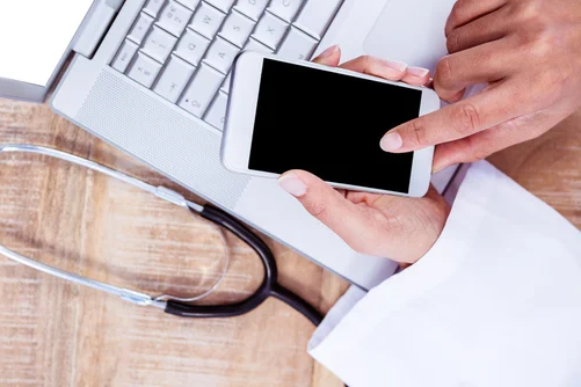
> The white keyboard key near [201, 90] — how long is it (cm)?
About 3.1 cm
> Please, the length of the white smartphone near [324, 124] (cm)?
About 12.2 cm
> Does the white smartphone near [324, 124] have a width larger than 3 cm? Reply YES or NO.
YES
